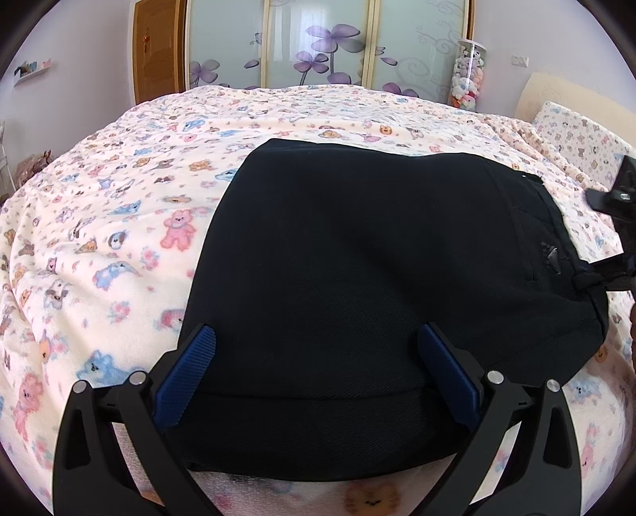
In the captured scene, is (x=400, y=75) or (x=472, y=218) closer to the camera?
(x=472, y=218)

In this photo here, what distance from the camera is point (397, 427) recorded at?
2.98 inches

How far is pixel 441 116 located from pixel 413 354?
0.942 meters

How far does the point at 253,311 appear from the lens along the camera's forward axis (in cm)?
11.0

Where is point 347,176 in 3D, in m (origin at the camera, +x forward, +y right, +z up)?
(0.148, 0.019, 0.053)

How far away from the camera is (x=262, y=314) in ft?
0.359

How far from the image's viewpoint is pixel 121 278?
13.0cm

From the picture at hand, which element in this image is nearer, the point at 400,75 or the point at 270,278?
the point at 270,278

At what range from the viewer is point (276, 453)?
0.228 feet

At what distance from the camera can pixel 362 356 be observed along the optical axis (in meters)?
0.098

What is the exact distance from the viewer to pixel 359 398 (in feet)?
0.282

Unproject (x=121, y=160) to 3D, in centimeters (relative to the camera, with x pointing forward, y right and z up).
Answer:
(30.4, -34.9, 17.6)

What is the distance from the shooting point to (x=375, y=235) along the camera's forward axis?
12.7 cm

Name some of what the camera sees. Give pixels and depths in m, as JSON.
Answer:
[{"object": "bed", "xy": [119, 222], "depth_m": 0.171}]

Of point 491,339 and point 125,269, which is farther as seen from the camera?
point 125,269

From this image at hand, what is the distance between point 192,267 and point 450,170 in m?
0.190

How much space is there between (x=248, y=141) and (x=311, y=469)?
379mm

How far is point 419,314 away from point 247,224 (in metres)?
0.104
